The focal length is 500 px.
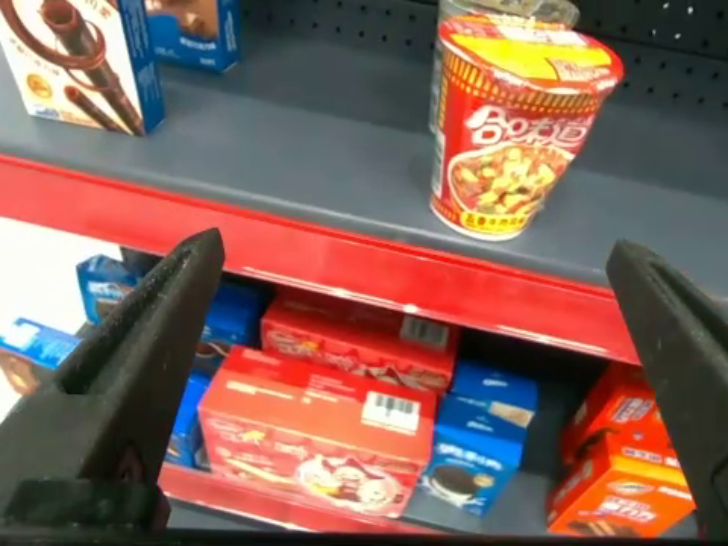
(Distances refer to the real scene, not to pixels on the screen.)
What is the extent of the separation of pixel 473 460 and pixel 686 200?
32.4cm

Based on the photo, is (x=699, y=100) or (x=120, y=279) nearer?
(x=699, y=100)

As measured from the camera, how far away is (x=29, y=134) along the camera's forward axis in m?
0.324

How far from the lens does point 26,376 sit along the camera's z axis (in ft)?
1.926

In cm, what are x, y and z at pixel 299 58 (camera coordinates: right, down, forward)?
(-6.0, -20.2, 47.0)

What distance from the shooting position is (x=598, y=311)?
0.873 ft

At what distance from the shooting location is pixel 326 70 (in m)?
0.458

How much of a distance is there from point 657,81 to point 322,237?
1.250 ft

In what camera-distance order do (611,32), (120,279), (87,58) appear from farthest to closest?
(120,279) → (611,32) → (87,58)

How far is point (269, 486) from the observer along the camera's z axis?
568mm

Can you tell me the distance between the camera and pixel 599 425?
571 millimetres

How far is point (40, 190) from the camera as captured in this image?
0.314 m

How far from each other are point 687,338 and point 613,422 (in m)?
0.541

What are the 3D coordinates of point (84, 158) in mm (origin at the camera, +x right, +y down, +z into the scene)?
(-174, -71, 312)

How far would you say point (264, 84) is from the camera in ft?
1.399

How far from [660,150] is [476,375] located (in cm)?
29.9

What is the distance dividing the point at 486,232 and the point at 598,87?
100 millimetres

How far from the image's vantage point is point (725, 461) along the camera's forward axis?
0.262ft

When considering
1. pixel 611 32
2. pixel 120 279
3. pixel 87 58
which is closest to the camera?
pixel 87 58

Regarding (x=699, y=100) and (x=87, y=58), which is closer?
(x=87, y=58)

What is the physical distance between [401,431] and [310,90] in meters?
0.336

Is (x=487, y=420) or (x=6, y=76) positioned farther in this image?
(x=487, y=420)

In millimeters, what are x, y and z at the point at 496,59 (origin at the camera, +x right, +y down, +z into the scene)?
(65, -104, 242)
